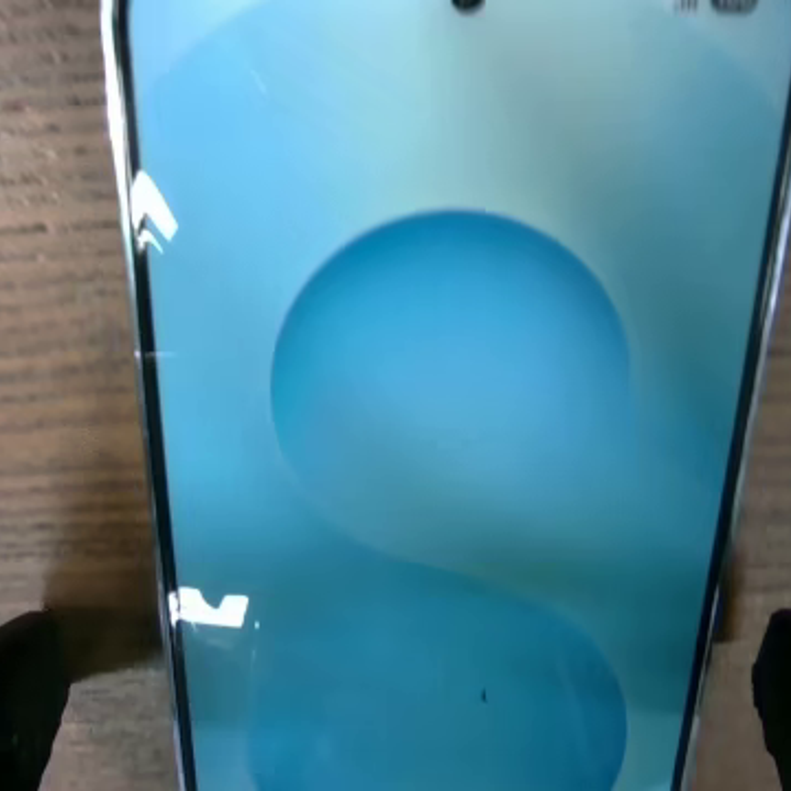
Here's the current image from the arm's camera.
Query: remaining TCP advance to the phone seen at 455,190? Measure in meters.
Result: 0.009 meters
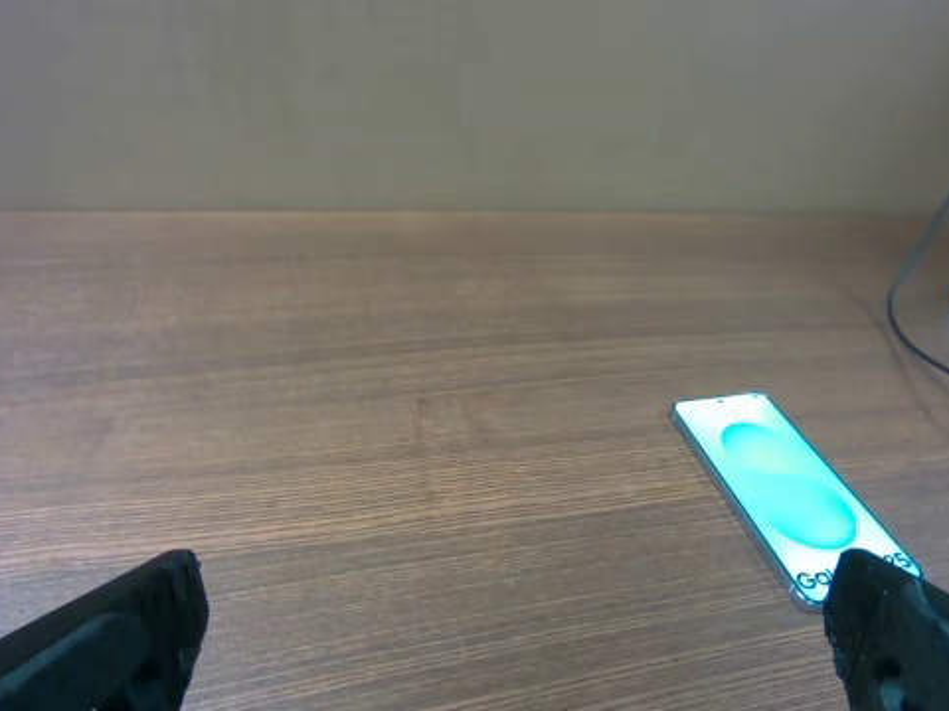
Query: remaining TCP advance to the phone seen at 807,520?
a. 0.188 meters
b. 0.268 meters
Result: a
